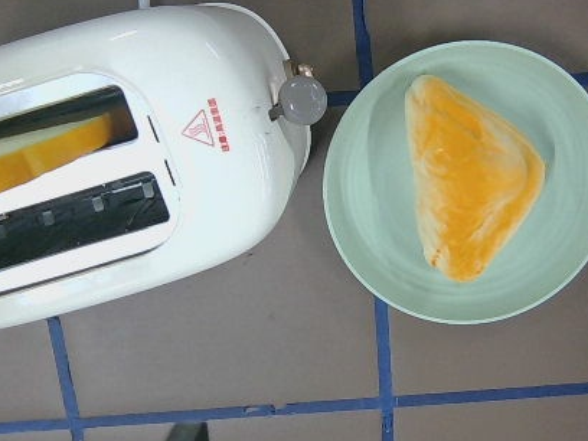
### Judge whether point (434, 172) lies more than 200 mm away from the camera. (yes/no)
Yes

### What distance is point (33, 77) from the camera at (mm)?
311 mm

### Between point (140, 149) and point (20, 350), how much farther out is the latter (mm)?
216 mm

### camera distance: point (131, 3) less than point (211, 418)? (yes/no)
Yes

### Distance between point (33, 77) and point (20, 350) please
Give it in mm.
292 mm

